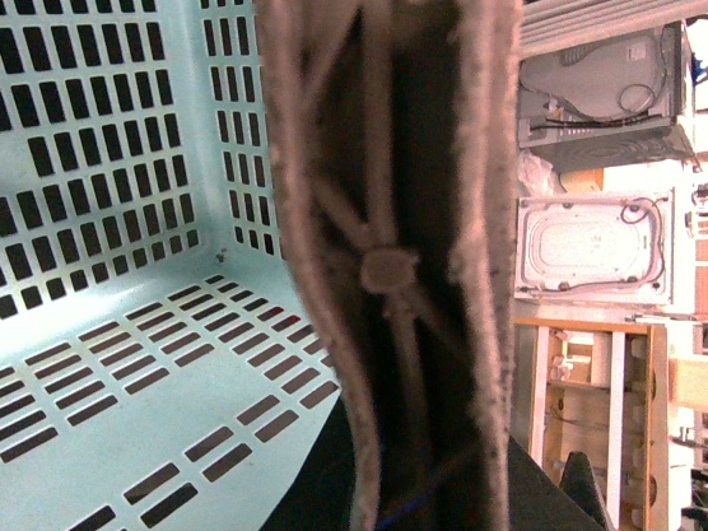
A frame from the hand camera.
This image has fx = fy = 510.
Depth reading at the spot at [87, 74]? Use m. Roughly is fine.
about 0.28 meters

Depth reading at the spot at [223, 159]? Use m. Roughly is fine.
about 0.34 meters

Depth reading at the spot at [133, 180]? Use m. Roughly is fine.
about 0.31 meters

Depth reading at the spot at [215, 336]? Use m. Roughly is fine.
about 0.31 meters

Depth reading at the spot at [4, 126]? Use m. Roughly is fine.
about 0.26 meters

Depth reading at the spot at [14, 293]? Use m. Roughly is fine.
about 0.29 meters

